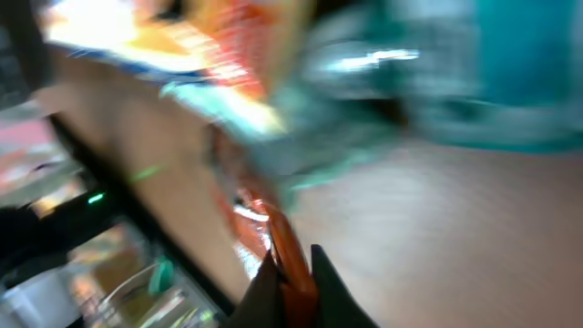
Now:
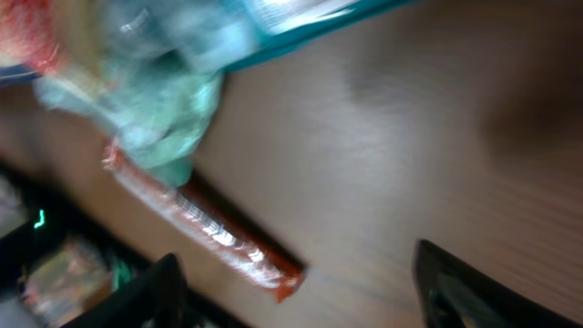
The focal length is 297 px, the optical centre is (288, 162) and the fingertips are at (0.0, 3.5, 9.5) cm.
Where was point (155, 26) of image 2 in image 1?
[384, 79]
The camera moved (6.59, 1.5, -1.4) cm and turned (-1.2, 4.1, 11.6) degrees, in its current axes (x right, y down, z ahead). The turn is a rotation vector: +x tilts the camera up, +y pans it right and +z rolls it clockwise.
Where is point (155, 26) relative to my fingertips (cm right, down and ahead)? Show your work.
Same point in image 1: (384, 79)
Lens distortion: small
Corrected for the turn = (384, 79) rotated by (1.2, -4.1, -11.6) degrees = (343, 59)
Shift in x = 343 − 155 = 188 px
Pixels from centre = 343 − 288 = 55 px
Depth = (focal length × move right − pixels from centre × move ahead) ÷ shift = (297 × 6.59 − 55 × (-1.4)) ÷ 188 = (1957.23 − (-77)) ÷ 188 = 2034.23 ÷ 188 = 10.8 cm
Right of the camera = (x − centre x) × depth ÷ focal length = (155 − 288) × 10.8 ÷ 297 = -4.8 cm
Down from the camera = (y − centre y) × depth ÷ focal length = (26 − 162) × 10.8 ÷ 297 = -4.9 cm
Offset = (right, down, depth) − fingertips = (-4.8, -4.9, 10.8) − (0.0, 3.5, 9.5) = (-4.8, -8.4, 1.3) cm
Would the fingertips close on that exact spot? no
